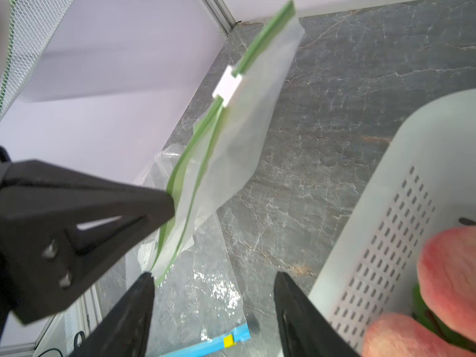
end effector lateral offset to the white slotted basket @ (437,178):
right 16.7 centimeters
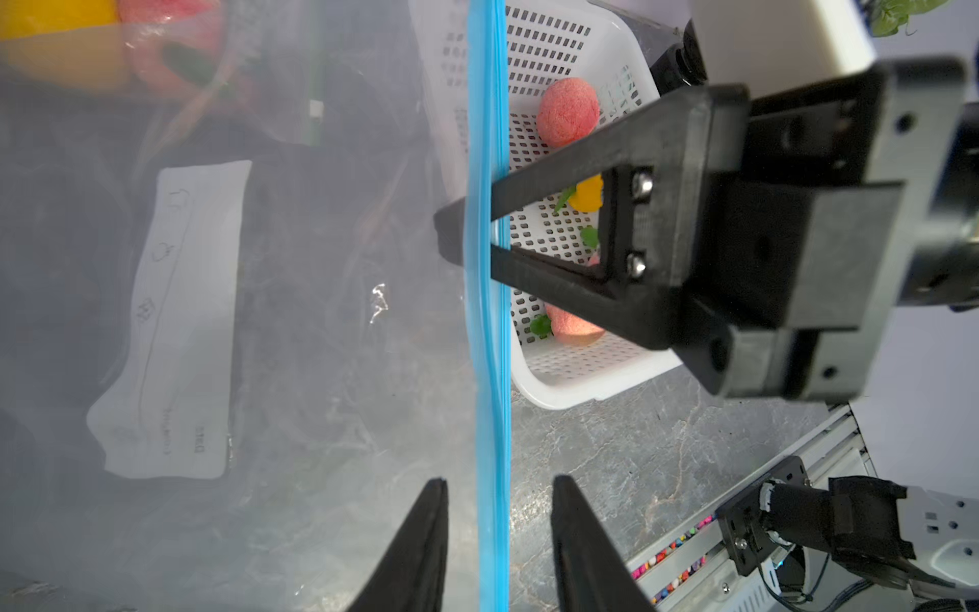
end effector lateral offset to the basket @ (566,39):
right 7.9 centimeters
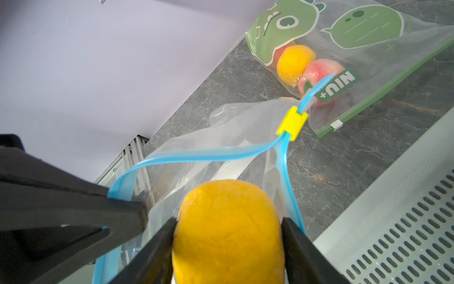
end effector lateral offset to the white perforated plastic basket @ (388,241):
right 20.8 centimeters
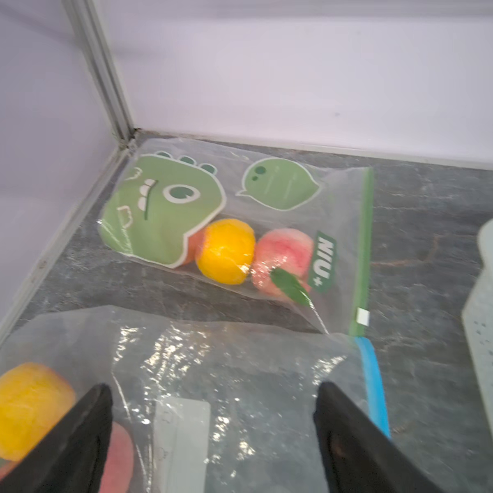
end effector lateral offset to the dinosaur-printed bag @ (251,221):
right 5.1 centimeters
